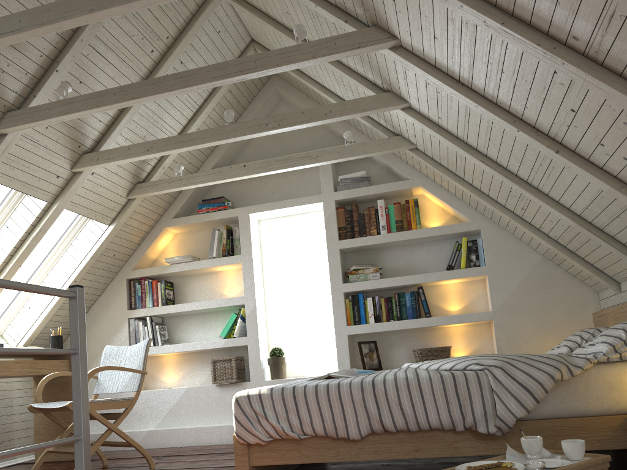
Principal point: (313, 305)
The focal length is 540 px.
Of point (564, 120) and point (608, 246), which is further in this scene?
point (608, 246)

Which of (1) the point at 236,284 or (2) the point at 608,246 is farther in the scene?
(1) the point at 236,284

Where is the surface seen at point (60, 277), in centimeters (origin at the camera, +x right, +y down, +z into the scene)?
(-192, -21, 409)

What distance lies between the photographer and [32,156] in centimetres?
309

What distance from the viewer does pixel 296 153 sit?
4.45 metres

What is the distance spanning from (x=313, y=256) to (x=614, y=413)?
291 cm

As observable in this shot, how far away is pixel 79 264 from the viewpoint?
406 centimetres

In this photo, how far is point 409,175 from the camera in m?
4.00

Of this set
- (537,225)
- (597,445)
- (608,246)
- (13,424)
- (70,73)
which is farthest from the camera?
(13,424)

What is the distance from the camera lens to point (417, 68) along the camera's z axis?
7.64 feet

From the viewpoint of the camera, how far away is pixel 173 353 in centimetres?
446

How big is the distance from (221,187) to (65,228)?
1286mm

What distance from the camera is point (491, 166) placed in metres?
2.80

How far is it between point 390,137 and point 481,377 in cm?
205

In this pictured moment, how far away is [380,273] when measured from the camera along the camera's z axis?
4.08 m

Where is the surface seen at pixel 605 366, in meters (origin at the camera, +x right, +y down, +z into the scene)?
(1.05, 0.22, 1.93)

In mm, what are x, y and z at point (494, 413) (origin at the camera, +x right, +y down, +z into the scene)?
(650, 389, 1933)

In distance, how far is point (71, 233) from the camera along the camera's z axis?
4055mm

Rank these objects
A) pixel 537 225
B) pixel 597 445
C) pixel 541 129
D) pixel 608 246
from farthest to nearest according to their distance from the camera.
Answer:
pixel 537 225 → pixel 608 246 → pixel 541 129 → pixel 597 445

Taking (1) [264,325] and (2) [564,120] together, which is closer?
(2) [564,120]

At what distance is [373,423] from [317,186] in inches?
108

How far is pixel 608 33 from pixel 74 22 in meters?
1.81

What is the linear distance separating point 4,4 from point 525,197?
2727 mm
